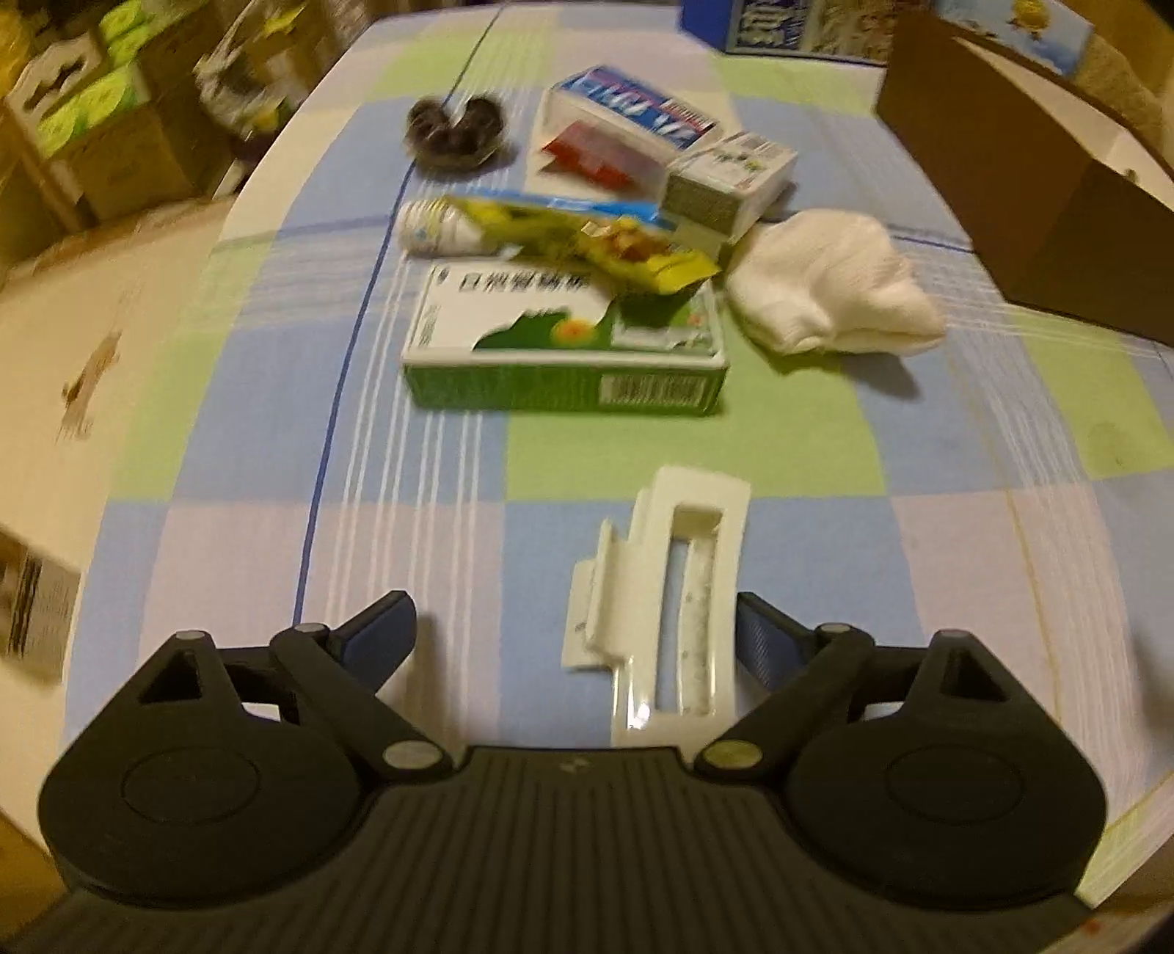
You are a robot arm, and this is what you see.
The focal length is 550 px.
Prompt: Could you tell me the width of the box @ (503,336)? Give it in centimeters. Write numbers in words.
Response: five centimetres

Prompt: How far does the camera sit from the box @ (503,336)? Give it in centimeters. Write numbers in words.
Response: nineteen centimetres

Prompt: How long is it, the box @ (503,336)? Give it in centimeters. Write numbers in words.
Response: eleven centimetres

